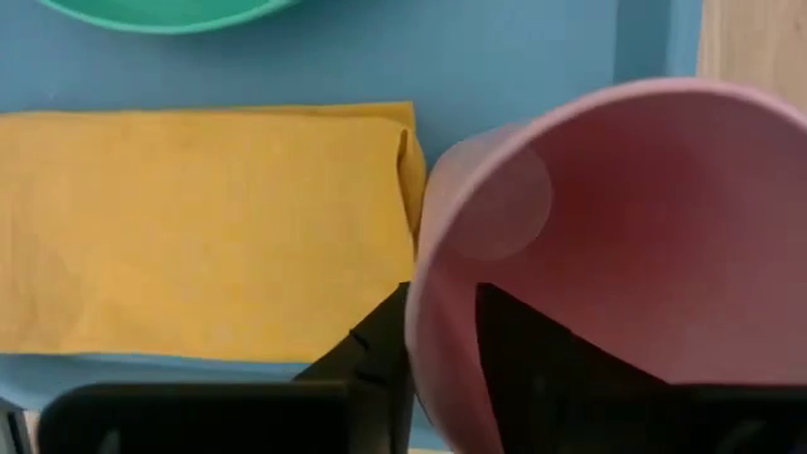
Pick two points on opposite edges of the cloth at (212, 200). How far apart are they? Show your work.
Real span ~ 11.7 cm
Edge pixels: (212, 110), (212, 357)
Span in pixels = 357 - 110 = 247 px
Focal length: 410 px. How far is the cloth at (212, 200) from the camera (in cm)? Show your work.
Distance from the camera = focal length * real span / span in pixels = 410 * 11.7 / 247 = 19.4 cm
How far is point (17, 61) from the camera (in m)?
0.20
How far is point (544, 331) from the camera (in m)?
0.07
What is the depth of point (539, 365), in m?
0.07
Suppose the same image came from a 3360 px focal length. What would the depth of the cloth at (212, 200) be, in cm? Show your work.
Distance from the camera = focal length * real span / span in pixels = 3360 * 11.7 / 247 = 159.2 cm
